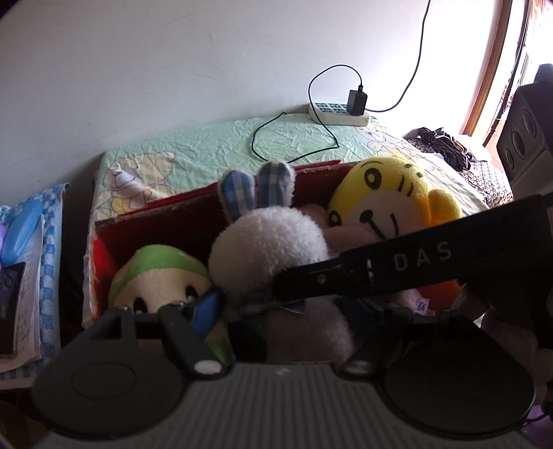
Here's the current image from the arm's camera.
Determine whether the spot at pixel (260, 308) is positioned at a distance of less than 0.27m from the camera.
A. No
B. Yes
B
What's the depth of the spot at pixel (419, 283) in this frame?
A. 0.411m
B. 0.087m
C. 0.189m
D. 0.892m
B
